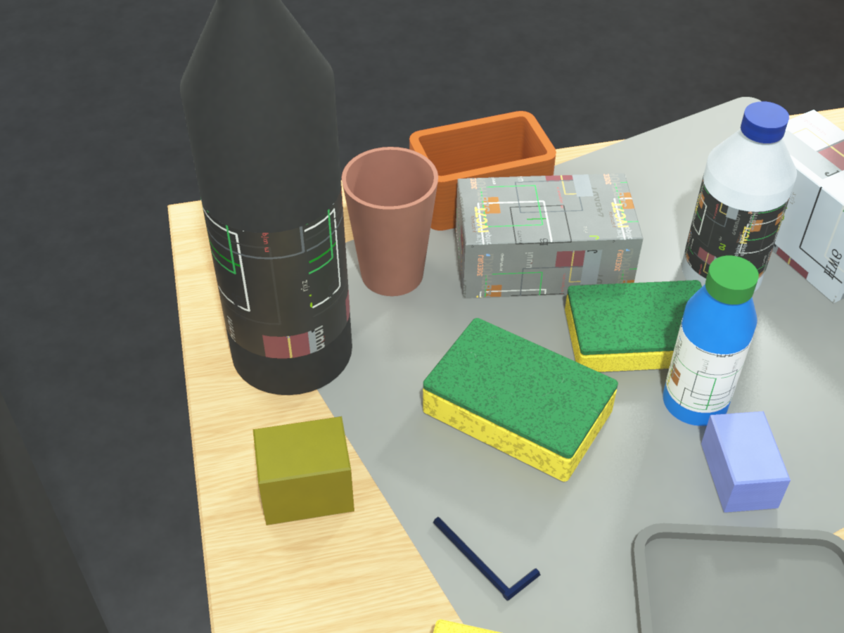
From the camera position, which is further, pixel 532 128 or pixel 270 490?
pixel 532 128

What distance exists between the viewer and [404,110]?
2320mm

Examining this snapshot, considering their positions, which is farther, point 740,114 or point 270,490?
point 740,114

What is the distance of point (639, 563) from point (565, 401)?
0.116 metres

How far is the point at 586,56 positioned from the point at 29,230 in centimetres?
126.4

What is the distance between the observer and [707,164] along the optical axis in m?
0.773

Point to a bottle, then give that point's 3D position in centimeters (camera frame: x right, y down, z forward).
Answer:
[712, 342], at (18.3, 1.7, 68.4)

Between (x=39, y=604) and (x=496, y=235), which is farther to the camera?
(x=39, y=604)

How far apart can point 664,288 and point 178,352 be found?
3.981 ft

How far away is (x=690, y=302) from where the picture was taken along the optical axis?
0.696 m

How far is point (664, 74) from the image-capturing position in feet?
7.914

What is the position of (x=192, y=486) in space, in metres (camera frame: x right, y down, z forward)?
(-0.353, 0.261, 1.668)

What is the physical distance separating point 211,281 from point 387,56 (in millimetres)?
1717

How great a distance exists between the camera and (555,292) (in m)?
0.827

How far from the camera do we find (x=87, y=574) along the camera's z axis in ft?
5.130

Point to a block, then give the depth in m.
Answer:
[745, 461], 0.683 m

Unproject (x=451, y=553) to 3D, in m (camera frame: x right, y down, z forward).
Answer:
(0.019, 0.148, 0.676)

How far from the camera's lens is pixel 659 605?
0.649 metres

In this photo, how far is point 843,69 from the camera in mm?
2429
